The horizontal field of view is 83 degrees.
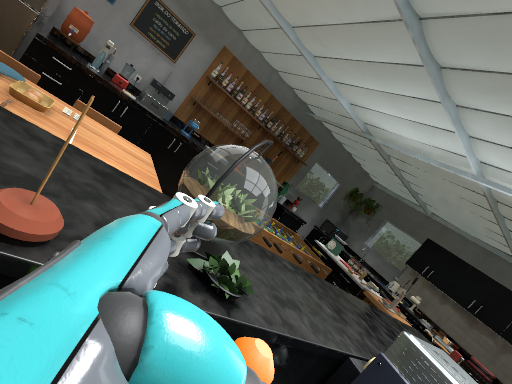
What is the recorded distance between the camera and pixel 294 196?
557.5 cm

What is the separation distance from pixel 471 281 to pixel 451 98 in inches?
143.42

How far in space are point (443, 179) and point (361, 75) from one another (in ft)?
6.518

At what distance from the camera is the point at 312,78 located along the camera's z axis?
3.927 m

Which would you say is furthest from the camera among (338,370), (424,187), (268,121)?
(268,121)

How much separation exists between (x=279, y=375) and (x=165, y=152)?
12.273ft

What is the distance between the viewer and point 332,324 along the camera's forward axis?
792 mm

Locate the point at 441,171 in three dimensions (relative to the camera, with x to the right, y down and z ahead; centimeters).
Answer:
(225.7, -24.9, 350.1)

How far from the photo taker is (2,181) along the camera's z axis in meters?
0.373

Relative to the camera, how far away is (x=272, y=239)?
2.696m

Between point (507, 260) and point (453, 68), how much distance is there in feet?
13.771

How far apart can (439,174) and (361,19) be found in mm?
2341

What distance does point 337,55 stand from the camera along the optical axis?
2831 mm

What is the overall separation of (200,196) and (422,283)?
243.39 inches

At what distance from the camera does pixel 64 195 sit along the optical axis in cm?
44.1

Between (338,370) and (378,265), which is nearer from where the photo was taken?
(338,370)

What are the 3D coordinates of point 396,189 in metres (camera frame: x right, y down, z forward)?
(2.961, -0.053, 6.065)

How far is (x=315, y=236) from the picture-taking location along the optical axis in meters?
6.631

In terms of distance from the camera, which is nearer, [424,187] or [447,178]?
[447,178]

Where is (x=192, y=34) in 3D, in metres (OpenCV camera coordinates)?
(-0.890, -2.208, 4.034)

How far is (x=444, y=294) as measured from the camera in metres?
4.935

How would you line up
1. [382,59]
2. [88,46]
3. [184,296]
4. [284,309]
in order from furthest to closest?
[88,46] > [382,59] > [284,309] > [184,296]
